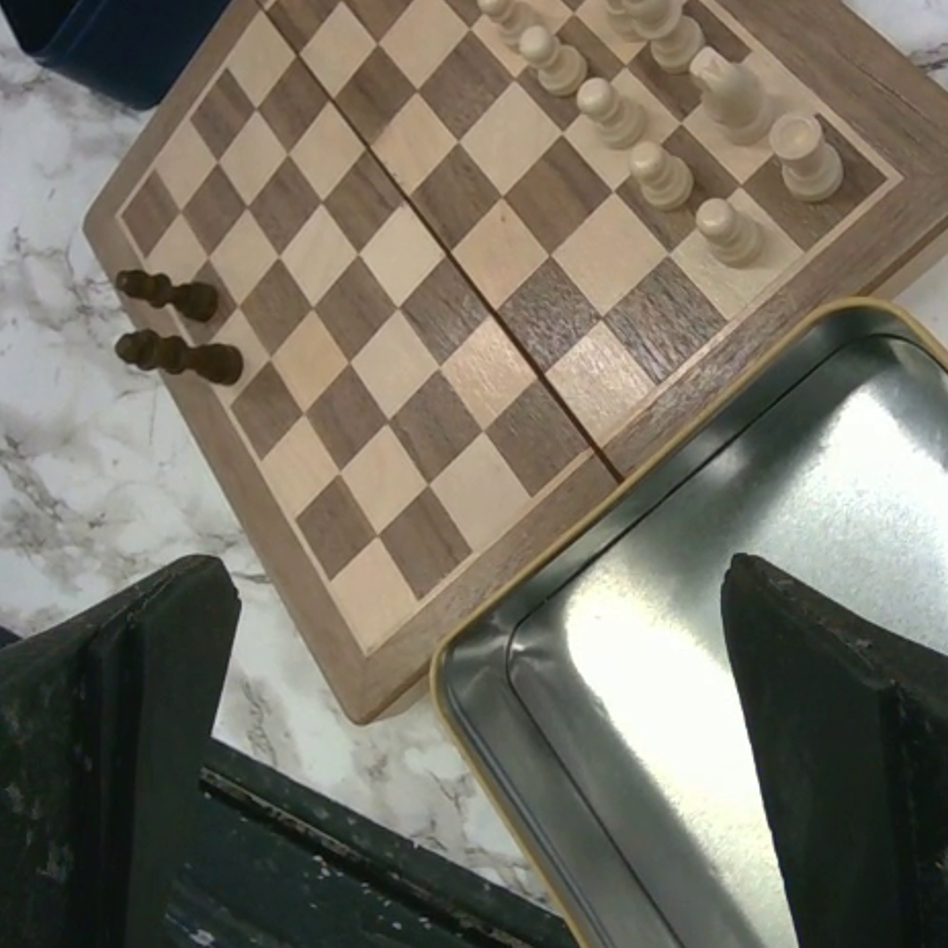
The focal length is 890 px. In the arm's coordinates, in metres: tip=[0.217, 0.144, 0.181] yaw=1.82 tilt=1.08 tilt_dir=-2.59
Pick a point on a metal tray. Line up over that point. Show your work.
Metal tray: pixel (865, 476)
Spot straight below the gripper: (743, 571)
Gap right in the picture ≈ 0.040 m
Gap up in the picture ≈ 0.028 m
Picture right, in the arm's axes = (cos(yaw), sin(yaw)) = (cos(1.82), sin(1.82)) = (-0.247, 0.969)
Picture up, in the arm's axes = (-sin(yaw), cos(yaw)) = (-0.969, -0.247)
Move = gap right · picture right + gap up · picture up = 0.040 · (-0.247, 0.969) + 0.028 · (-0.969, -0.247) = (-0.037, 0.032) m
New position = tip + move = (0.217, 0.144) + (-0.037, 0.032) = (0.180, 0.176) m
Length of the move = √((-0.037)² + 0.032²) = 0.049 m
Lined up already (within 0.02 m)? 0.049 ≥ 0.02, so no
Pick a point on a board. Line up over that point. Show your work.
Board: pixel (490, 322)
Spot straight below the gripper: (743, 571)
Gap right in the picture ≈ -0.077 m
Gap up in the picture ≈ 0.089 m
Picture right, in the arm's axes = (cos(yaw), sin(yaw)) = (cos(1.82), sin(1.82)) = (-0.247, 0.969)
Picture up, in the arm's axes = (-sin(yaw), cos(yaw)) = (-0.969, -0.247)
Move = gap right · picture right + gap up · picture up = -0.077 · (-0.247, 0.969) + 0.089 · (-0.969, -0.247) = (-0.067, -0.097) m
New position = tip + move = (0.217, 0.144) + (-0.067, -0.097) = (0.150, 0.047) m
Length of the move = √((-0.067)² + (-0.097)²) = 0.118 m
Lined up already (within 0.02 m)? 0.118 ≥ 0.02, so no
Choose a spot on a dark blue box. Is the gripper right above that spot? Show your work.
Dark blue box: pixel (117, 37)
Spot straight below the gripper: (743, 571)
Gap right in the picture ≈ -0.265 m
Gap up in the picture ≈ 0.250 m
Picture right, in the arm's axes = (cos(yaw), sin(yaw)) = (cos(1.82), sin(1.82)) = (-0.247, 0.969)
Picture up, in the arm's axes = (-sin(yaw), cos(yaw)) = (-0.969, -0.247)
Move = gap right · picture right + gap up · picture up = -0.265 · (-0.247, 0.969) + 0.250 · (-0.969, -0.247) = (-0.177, -0.319) m
New position = tip + move = (0.217, 0.144) + (-0.177, -0.319) = (0.040, -0.175) m
Length of the move = √((-0.177)² + (-0.319)²) = 0.365 m
Lined up (within 0.02 m)? 0.365 ≥ 0.02, so no
